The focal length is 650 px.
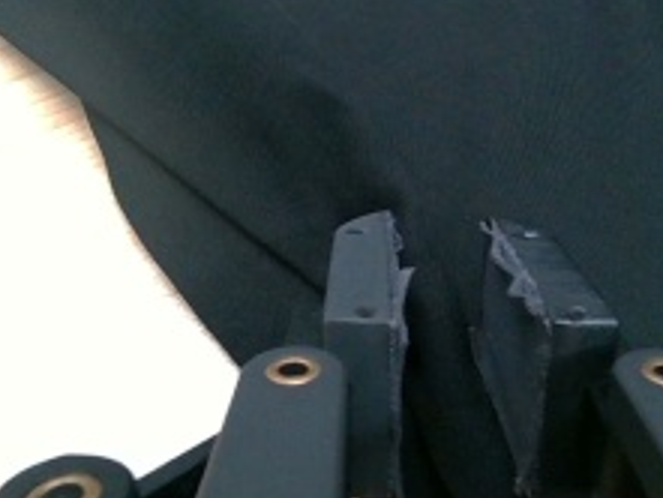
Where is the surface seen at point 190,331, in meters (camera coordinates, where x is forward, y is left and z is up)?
(0.108, 0.023, -0.014)

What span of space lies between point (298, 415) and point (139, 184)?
0.192 ft

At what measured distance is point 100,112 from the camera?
4.36 inches

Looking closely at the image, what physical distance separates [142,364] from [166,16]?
58 millimetres

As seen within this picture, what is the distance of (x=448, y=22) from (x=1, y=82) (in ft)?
0.29

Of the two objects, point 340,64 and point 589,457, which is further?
point 340,64

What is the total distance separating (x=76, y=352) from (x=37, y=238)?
0.076 ft

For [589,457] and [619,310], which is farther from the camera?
[619,310]

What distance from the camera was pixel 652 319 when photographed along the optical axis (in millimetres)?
103

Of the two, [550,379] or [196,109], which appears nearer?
[550,379]

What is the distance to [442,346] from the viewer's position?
0.323ft

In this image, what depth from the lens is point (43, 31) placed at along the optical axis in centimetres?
11.5

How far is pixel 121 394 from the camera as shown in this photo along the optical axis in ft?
0.35

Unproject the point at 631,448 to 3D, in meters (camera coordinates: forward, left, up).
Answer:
(0.061, -0.029, -0.019)

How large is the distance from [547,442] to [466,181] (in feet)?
0.17

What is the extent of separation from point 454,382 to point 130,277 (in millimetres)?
58

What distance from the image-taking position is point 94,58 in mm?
111

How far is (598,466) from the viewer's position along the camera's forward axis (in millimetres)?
72

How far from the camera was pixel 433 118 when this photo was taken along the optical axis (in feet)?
0.38

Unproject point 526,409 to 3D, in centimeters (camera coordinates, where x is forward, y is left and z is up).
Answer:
(7.7, -2.4, -2.0)

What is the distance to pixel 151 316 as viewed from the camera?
11.3cm
